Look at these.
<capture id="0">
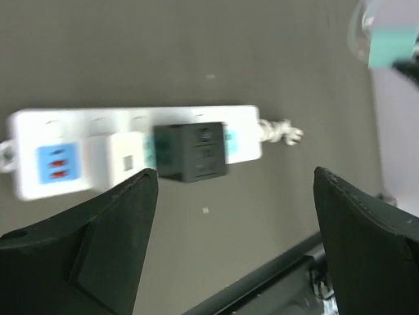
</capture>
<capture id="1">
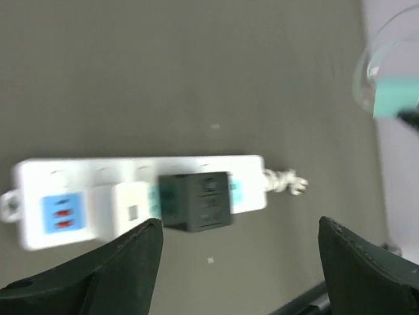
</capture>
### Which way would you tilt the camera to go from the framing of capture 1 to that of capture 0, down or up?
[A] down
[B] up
[A] down

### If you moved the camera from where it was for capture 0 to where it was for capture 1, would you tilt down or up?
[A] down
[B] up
[B] up

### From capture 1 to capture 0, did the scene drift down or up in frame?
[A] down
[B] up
[B] up

